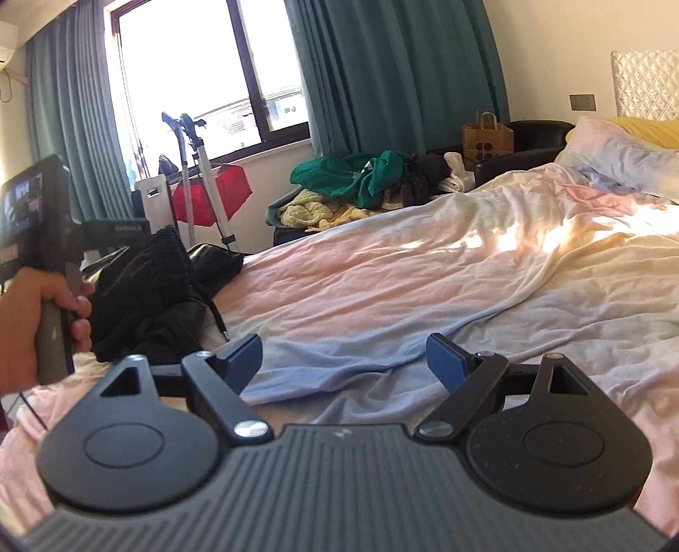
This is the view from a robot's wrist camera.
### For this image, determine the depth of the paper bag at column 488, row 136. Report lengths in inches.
59.2 inches.

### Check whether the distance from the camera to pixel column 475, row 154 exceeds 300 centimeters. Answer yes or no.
No.

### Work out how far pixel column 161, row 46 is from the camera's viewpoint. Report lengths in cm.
145.5 centimeters.

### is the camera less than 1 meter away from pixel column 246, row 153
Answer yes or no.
No.

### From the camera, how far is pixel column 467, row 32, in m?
1.521 meters.

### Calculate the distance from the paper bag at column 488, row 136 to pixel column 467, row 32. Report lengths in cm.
79.2 centimeters.

